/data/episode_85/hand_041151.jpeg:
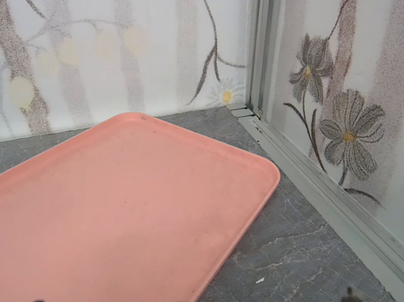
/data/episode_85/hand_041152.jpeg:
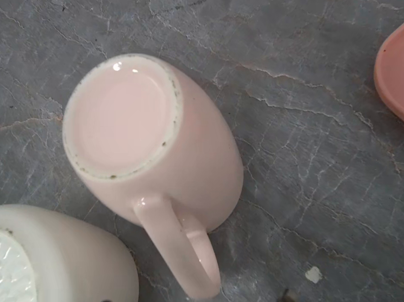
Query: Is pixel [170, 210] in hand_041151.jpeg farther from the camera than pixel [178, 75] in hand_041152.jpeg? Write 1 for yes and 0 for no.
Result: 1
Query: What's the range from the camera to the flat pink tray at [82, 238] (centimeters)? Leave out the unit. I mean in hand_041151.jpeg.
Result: 27.1
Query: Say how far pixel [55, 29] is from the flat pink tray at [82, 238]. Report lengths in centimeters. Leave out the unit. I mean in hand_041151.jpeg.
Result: 30.6
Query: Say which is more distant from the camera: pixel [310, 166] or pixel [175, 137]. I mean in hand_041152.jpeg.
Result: pixel [310, 166]
